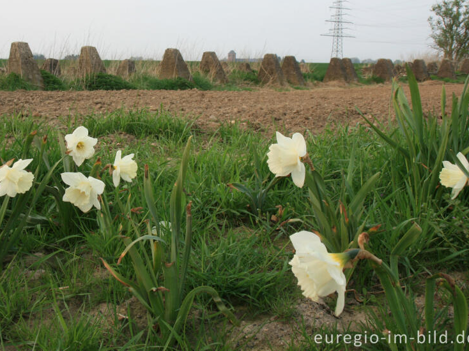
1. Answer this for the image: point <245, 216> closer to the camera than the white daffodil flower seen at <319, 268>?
Nope
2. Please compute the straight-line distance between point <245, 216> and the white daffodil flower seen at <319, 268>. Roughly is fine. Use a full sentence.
The distance from point <245, 216> to the white daffodil flower seen at <319, 268> is 9 inches.
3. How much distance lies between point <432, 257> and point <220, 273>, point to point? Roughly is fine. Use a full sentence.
A string stretched from point <432, 257> to point <220, 273> would measure 11 inches.
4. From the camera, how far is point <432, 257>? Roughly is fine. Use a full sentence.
In this image, the depth of point <432, 257> is roughly 29 inches.
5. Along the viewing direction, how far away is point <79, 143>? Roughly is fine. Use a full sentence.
Point <79, 143> sits 29 inches from the camera.
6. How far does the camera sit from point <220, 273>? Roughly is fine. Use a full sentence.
The z-distance from the camera to point <220, 273> is 28 inches.
